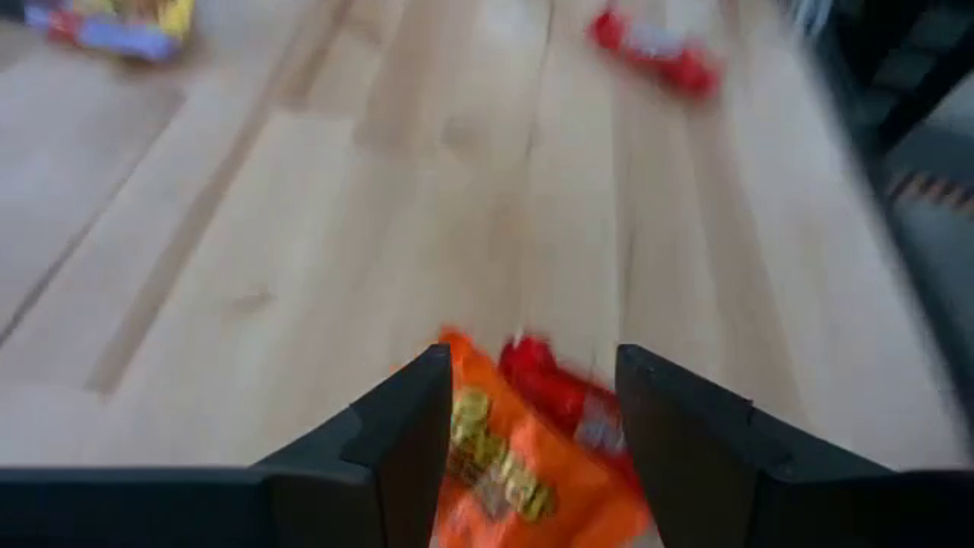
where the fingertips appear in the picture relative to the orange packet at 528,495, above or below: above
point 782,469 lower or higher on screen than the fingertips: lower
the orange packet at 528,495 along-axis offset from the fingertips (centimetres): 1.7
